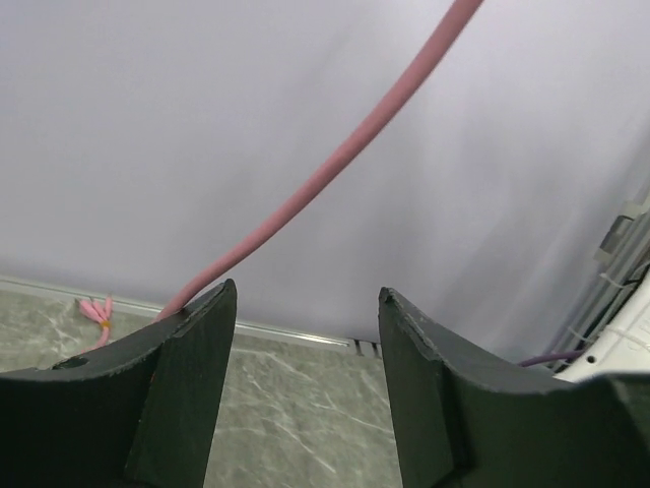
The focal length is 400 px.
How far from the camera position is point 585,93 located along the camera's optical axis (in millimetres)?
536

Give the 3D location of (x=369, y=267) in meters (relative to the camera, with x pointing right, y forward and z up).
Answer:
(0.071, 0.619, -0.033)

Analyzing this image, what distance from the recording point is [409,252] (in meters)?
0.615

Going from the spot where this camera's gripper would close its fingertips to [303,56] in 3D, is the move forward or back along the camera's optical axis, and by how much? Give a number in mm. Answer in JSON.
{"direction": "forward", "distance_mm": 332}

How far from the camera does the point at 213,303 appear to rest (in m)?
0.121

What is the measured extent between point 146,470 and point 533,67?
601 mm

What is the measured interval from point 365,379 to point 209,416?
1.505 feet

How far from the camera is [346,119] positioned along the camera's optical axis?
51.9cm

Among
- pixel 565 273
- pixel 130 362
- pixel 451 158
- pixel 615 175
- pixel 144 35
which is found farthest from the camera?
pixel 565 273

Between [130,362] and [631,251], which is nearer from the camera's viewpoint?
[130,362]

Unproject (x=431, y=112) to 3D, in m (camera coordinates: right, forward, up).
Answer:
(0.142, 0.525, 0.178)

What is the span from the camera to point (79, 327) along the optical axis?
1.587ft

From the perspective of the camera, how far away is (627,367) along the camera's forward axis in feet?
1.120

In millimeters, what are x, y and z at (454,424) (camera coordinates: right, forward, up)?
(20, 60, -27)

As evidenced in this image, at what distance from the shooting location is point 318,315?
64.9 centimetres

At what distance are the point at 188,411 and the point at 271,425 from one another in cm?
37.4

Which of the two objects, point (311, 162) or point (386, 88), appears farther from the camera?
point (311, 162)

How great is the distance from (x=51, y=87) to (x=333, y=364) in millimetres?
500

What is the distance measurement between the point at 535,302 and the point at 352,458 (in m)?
0.440

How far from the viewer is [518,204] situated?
597mm

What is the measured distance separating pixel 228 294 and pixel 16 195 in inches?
21.64

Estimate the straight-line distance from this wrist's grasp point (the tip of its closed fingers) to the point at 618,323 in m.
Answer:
0.353

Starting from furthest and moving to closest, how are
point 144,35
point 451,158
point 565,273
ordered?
point 565,273, point 451,158, point 144,35

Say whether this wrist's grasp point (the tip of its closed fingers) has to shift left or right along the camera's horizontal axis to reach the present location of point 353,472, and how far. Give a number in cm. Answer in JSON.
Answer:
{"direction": "right", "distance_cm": 3.8}

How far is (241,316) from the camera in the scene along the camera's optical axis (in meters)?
0.635

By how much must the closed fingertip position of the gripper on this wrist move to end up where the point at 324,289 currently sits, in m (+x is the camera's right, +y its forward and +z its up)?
(0.007, 0.479, -0.049)

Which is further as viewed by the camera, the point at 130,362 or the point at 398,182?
the point at 398,182
